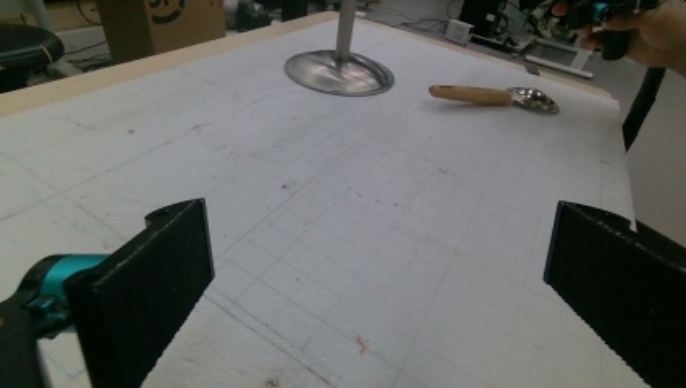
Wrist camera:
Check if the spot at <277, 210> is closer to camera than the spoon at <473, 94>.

yes

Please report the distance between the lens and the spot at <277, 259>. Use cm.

about 22.2 cm

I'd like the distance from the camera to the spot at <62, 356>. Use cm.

about 16.3 cm

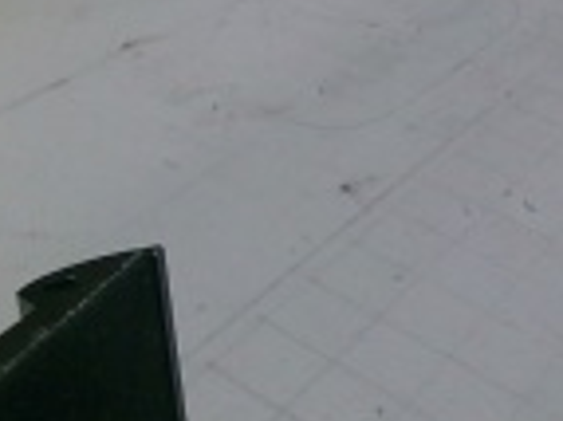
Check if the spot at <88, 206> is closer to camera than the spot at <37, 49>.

yes

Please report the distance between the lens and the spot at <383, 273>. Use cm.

about 24.8 cm

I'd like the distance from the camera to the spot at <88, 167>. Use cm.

about 29.2 cm

